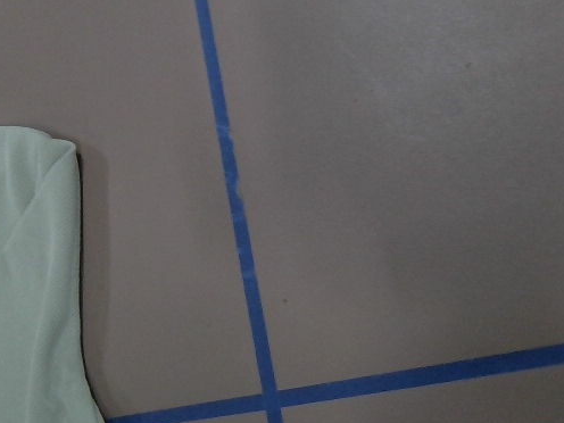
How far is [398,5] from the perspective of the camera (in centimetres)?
32.9

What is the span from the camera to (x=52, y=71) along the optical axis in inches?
16.45

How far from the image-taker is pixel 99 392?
361mm

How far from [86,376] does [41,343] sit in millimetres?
40

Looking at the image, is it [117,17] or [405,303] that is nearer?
[405,303]

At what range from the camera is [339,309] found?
31.2 cm

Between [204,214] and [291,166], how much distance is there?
2.68 inches

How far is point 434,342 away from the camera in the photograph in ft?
0.958

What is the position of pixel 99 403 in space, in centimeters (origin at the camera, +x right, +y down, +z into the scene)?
(-12.7, 13.4, 36.0)

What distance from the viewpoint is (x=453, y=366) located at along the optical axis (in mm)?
287

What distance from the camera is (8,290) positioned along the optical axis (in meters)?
0.398

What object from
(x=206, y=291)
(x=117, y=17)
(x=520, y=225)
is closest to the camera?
(x=520, y=225)

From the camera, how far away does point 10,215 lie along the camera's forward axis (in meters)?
0.410

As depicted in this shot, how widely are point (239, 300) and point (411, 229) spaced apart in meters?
0.116

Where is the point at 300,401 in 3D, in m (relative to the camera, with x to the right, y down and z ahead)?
(0.011, 0.114, 0.312)

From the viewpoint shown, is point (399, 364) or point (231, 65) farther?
point (231, 65)

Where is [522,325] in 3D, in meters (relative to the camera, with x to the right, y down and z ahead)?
(0.126, 0.060, 0.280)

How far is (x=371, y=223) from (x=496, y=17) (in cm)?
13.7

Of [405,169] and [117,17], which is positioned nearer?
[405,169]

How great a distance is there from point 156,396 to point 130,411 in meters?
0.023

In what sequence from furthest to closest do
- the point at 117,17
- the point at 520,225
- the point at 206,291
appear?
1. the point at 117,17
2. the point at 206,291
3. the point at 520,225

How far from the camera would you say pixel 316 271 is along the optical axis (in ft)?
1.051

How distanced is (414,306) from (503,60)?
0.147 meters
